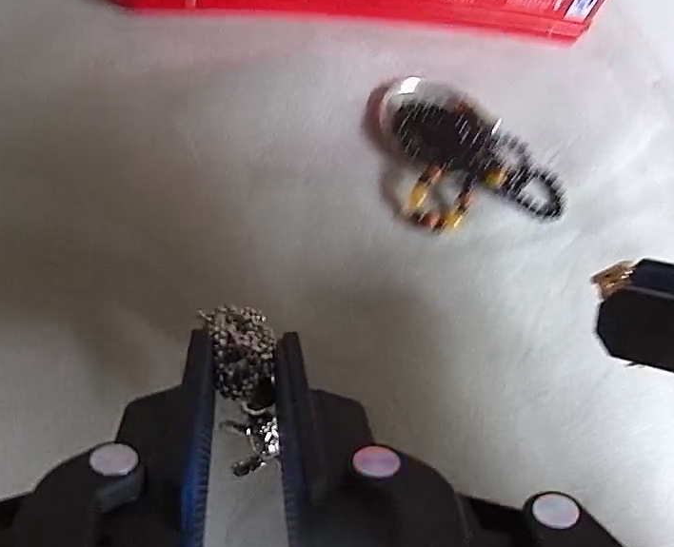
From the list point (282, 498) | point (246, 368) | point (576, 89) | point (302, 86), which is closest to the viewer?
point (246, 368)

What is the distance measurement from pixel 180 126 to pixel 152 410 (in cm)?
12.0

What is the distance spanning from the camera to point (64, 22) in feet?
0.630

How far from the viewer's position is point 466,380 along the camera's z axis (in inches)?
7.04

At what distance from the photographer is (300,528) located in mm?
76

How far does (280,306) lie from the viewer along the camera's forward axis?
171 mm

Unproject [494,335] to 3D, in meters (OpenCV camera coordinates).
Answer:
(0.052, 0.021, 0.189)

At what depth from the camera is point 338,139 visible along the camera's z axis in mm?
204

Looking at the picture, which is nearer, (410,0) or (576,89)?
(410,0)

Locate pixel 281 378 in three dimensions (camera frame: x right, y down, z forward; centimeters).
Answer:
(-1.0, 2.0, 10.8)

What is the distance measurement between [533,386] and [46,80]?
0.197 m

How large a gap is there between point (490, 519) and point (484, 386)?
0.336 ft

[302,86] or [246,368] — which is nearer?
[246,368]

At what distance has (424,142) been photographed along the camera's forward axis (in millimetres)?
204

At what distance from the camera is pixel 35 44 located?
0.184m

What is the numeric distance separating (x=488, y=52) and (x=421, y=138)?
8.4 centimetres

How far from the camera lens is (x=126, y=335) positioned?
153mm

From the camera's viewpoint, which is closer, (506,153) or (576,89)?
(506,153)

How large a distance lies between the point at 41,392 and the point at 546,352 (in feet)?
0.521

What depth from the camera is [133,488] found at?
0.075 metres

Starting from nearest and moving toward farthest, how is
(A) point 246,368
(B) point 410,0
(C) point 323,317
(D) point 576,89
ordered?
(A) point 246,368, (C) point 323,317, (B) point 410,0, (D) point 576,89

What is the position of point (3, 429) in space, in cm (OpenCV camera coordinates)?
(-8.5, 4.3, 13.1)

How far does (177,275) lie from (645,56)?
0.307 m
